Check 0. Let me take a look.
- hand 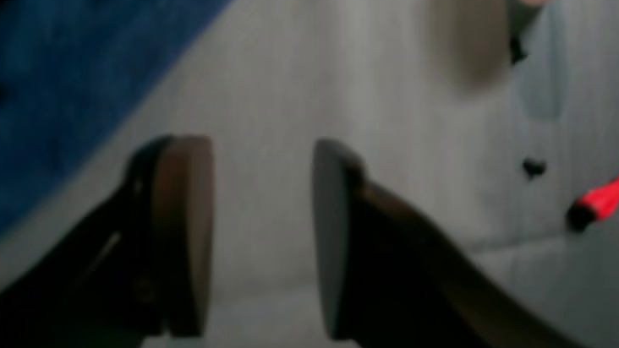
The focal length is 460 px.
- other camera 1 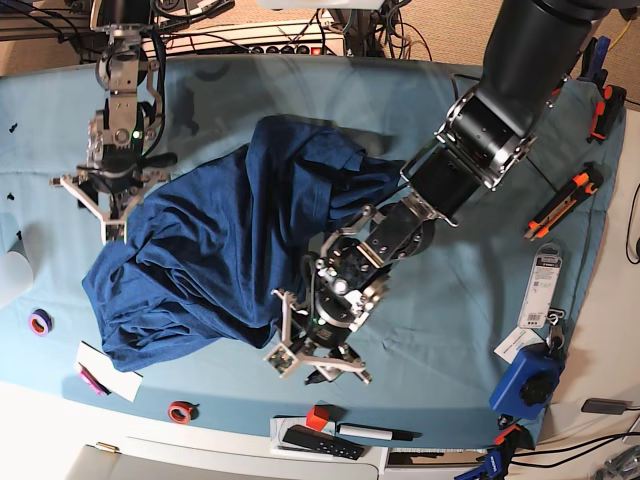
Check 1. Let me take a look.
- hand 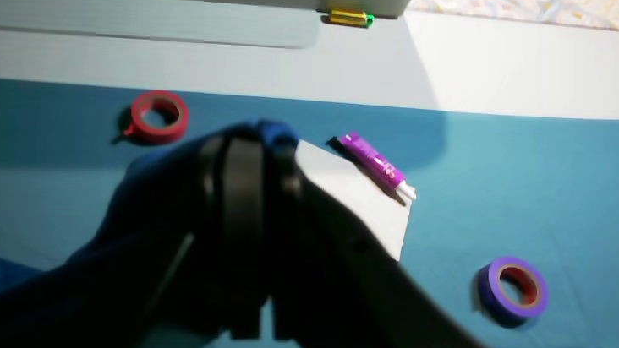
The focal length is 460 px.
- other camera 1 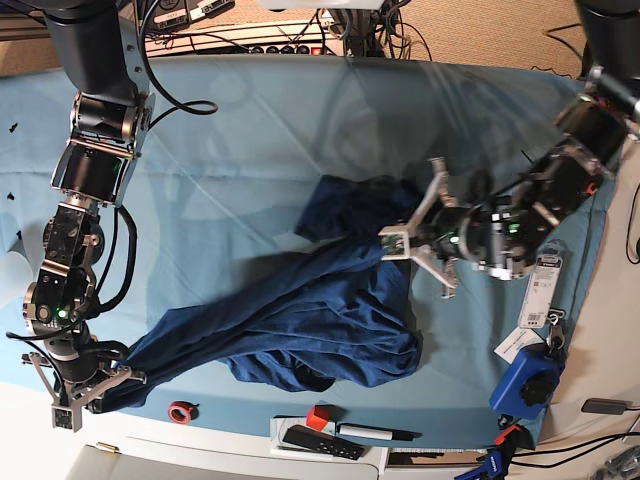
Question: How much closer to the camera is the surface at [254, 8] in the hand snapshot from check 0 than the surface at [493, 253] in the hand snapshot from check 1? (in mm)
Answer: 232 mm

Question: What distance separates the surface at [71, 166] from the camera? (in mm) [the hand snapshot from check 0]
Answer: 139 mm

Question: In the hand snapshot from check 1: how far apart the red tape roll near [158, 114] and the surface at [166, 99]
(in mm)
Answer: 15 mm

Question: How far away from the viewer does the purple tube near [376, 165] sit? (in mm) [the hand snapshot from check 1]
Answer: 429 mm

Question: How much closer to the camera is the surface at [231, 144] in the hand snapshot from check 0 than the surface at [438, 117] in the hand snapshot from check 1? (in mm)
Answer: 323 mm

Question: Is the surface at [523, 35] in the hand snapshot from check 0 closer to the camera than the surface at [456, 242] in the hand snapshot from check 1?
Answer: Yes

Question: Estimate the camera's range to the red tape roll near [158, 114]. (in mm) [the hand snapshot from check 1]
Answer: 403 mm

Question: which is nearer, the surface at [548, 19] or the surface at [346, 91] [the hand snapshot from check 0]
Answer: The surface at [346, 91]

